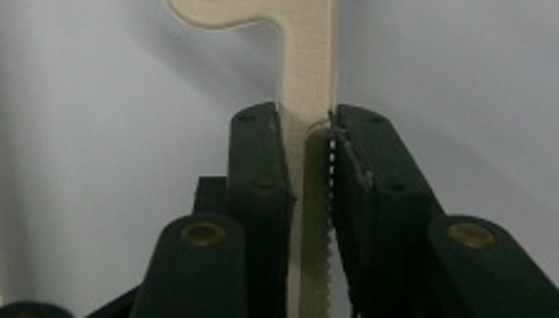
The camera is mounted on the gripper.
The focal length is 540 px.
Input: Tell which is farther away: the spot at (13,6) or the spot at (247,147). Use a full sentence.
Output: As for the spot at (13,6) and the spot at (247,147), the farther away is the spot at (13,6).
Input: I need to know if the spot at (13,234) is closer than 3 in to the camera.
Output: Nope.
Input: How far away from the viewer does the beige strip at (306,31) sit? In inches, please. Use a full sentence.
Output: The photo places the beige strip at (306,31) at a depth of 3.6 in.
Input: Tell me how far it is between the spot at (391,252) and the beige strip at (306,31). In inches, please. Use a full sentence.
Output: In the real scene, the spot at (391,252) and the beige strip at (306,31) are separated by 1.6 in, point to point.
Input: is the spot at (157,38) closer than 2.3 in to the camera
Output: Nope.
Input: Which of these is closer to the viewer: the spot at (229,204) or the spot at (3,11)? Use a full sentence.
Output: Between the spot at (3,11) and the spot at (229,204), the nearer to the camera turns out to be the spot at (229,204).
Input: distance from camera to the spot at (391,252)? In inches, please. Use a full sentence.
Output: The photo places the spot at (391,252) at a depth of 3.0 in.
